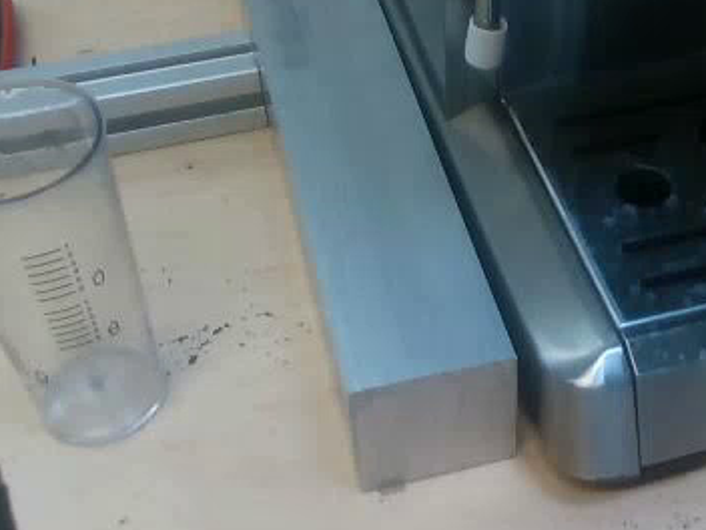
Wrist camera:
Operator: Which is more close to camera, the thick metal bar near (345, 131) or the aluminium rail near (185, 95)?
Robot: thick metal bar
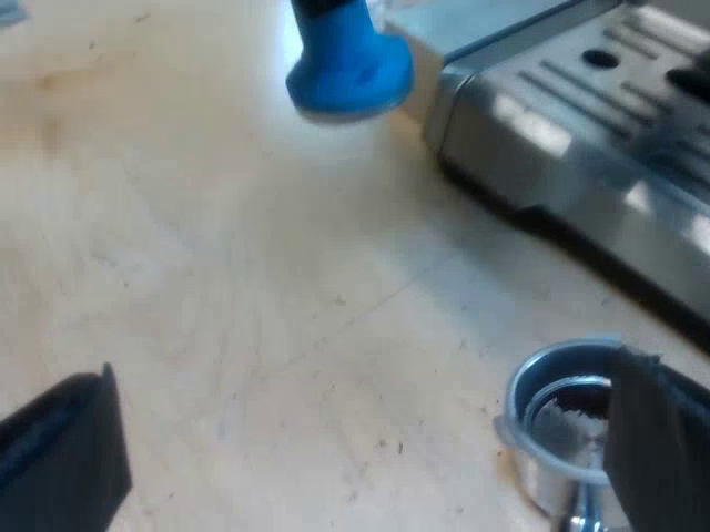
Operator: Which is more close to camera, the surface at (110, 423) or the metal holder near (521, 388)?
Robot: surface at (110, 423)
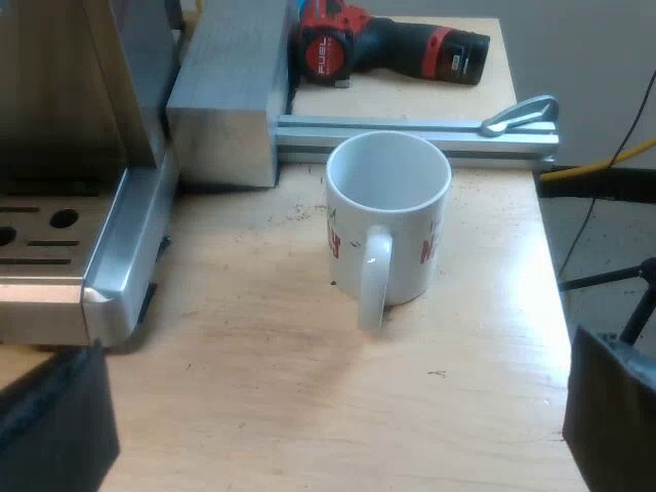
Operator: Which is more close to camera, the surface at (236, 388) or the surface at (463, 79)?
Robot: surface at (236, 388)
